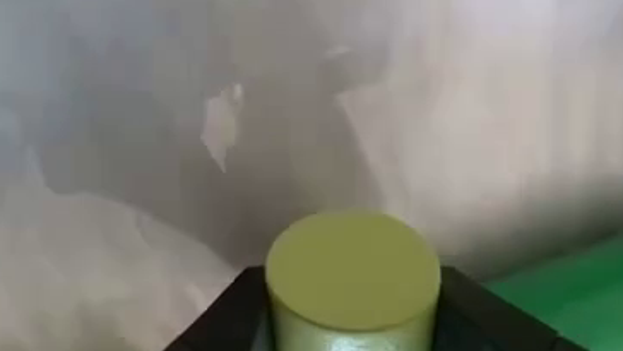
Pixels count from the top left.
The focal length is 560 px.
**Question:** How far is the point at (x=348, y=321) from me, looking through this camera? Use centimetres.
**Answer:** 8.2 centimetres

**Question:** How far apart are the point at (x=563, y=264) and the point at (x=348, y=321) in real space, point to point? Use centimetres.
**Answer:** 7.6 centimetres

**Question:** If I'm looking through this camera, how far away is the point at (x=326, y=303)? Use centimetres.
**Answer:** 8.4 centimetres

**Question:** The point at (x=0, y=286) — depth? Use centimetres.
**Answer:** 10.1 centimetres

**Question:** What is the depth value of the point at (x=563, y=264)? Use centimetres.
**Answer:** 13.5 centimetres

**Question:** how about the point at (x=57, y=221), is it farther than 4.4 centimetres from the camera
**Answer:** yes

